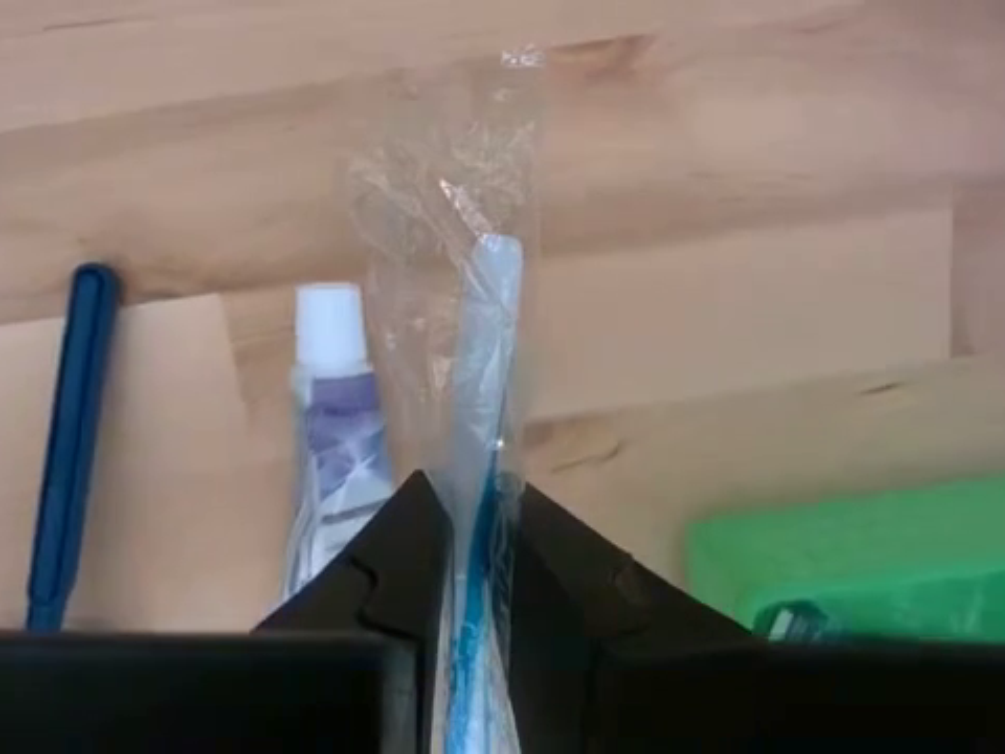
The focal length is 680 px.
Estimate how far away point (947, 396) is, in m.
0.184
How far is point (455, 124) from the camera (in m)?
0.164
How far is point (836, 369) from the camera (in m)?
0.181
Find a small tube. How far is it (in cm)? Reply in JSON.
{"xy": [344, 470], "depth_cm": 16.0}
